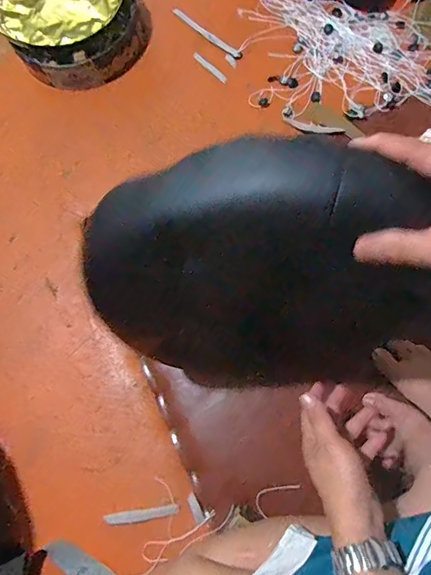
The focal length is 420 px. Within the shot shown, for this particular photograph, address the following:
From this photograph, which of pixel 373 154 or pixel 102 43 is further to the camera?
pixel 102 43

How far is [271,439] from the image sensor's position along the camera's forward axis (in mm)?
663

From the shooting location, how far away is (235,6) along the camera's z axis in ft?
2.835

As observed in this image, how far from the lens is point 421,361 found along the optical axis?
619mm

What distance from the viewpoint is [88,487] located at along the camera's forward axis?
652 mm

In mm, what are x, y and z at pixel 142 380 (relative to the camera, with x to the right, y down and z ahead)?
(-113, 148, 690)

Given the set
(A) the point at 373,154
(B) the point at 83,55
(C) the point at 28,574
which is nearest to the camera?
(A) the point at 373,154

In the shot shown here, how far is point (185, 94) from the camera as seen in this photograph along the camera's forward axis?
813 millimetres

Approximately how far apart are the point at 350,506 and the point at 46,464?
0.469 meters

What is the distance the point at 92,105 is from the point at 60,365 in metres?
0.503

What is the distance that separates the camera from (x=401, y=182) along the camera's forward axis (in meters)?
0.294

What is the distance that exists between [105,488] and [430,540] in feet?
1.477

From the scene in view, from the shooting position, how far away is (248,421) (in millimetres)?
673

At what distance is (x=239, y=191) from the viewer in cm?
33.7

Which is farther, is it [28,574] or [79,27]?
[79,27]

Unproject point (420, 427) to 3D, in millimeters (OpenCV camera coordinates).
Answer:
(293, 199, 579)

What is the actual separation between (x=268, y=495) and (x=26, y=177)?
69.2 cm

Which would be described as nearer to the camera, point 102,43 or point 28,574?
point 28,574

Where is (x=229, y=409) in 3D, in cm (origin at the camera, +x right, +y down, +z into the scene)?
(2.5, 19.5, 67.8)

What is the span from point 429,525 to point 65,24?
96.4cm

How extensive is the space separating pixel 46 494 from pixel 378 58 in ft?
3.128

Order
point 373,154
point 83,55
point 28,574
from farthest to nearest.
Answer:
1. point 83,55
2. point 28,574
3. point 373,154

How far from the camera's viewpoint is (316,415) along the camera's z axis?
1.433 feet
